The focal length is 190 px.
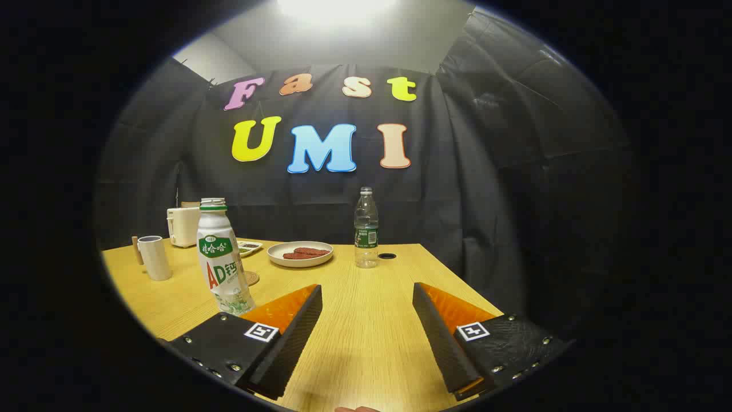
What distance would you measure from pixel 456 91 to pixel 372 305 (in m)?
1.22

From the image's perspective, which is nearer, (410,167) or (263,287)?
(263,287)

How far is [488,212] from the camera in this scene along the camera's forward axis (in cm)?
74.2

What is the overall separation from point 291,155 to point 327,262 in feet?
1.90

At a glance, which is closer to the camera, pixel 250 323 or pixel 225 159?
pixel 250 323

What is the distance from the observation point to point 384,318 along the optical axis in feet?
0.77

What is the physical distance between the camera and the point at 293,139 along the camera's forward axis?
761 millimetres

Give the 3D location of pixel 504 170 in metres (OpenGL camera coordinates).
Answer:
(0.631, 0.233, -0.695)

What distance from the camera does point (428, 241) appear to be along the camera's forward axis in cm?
80.8

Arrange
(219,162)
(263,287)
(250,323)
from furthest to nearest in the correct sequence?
1. (219,162)
2. (263,287)
3. (250,323)

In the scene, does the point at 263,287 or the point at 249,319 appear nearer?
the point at 249,319

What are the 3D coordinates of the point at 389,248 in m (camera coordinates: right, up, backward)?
(0.068, -0.140, -0.647)

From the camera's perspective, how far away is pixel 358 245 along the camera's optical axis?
16.64 inches

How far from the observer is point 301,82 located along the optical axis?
2.466 feet

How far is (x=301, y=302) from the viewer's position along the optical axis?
0.11 meters

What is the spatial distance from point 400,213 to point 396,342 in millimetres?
665

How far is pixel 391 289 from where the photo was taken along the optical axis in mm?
334

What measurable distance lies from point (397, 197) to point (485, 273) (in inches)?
23.83

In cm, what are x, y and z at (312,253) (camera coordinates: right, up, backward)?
(-16.1, -13.0, -49.9)

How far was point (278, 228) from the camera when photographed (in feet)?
2.51

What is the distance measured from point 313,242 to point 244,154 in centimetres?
64.1

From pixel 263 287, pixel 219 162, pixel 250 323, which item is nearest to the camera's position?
pixel 250 323

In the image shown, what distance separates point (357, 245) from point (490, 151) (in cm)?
81.4
